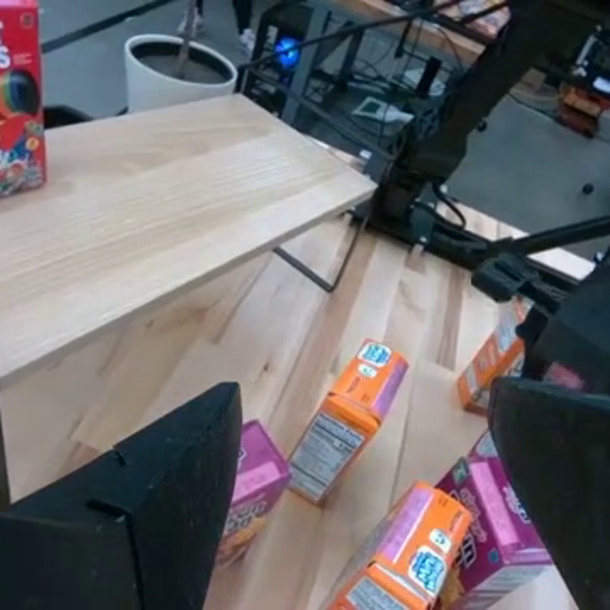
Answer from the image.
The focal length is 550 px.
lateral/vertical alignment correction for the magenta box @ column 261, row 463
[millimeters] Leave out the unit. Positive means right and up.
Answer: (-41, -139)
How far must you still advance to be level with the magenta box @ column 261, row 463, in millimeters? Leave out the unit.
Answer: 174
